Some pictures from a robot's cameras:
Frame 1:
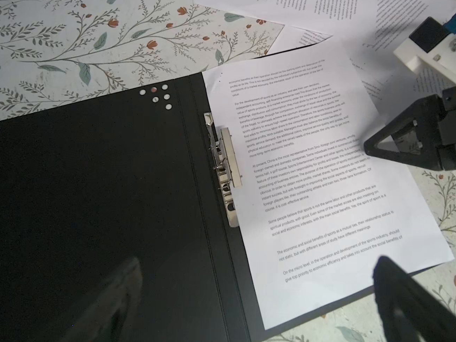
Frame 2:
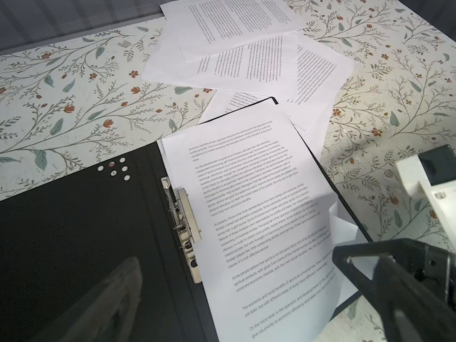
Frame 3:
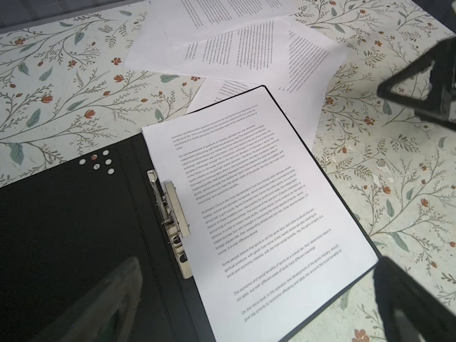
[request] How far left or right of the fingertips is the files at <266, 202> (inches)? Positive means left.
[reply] -0.6
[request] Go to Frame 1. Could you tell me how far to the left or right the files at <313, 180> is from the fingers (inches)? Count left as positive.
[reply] -2.9
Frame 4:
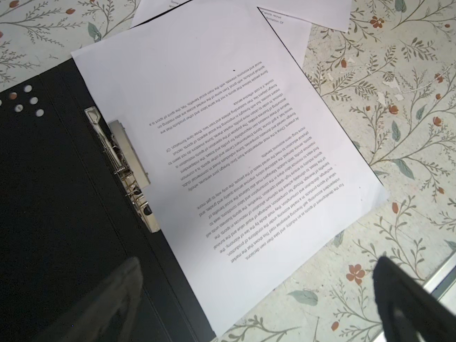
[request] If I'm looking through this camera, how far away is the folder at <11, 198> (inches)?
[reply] 8.8
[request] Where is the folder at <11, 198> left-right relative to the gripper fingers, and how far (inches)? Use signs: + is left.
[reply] +9.1
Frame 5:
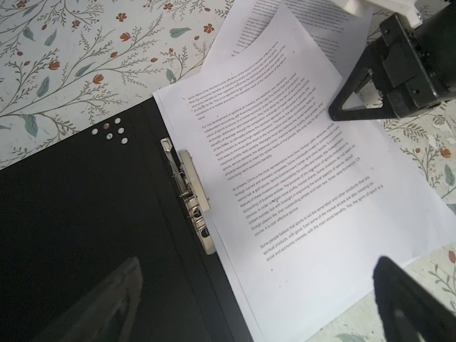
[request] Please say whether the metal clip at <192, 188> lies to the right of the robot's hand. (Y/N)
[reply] N
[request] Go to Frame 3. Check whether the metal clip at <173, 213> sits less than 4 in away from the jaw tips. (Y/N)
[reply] N
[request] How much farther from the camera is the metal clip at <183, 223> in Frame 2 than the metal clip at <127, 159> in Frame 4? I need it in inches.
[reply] 3.4
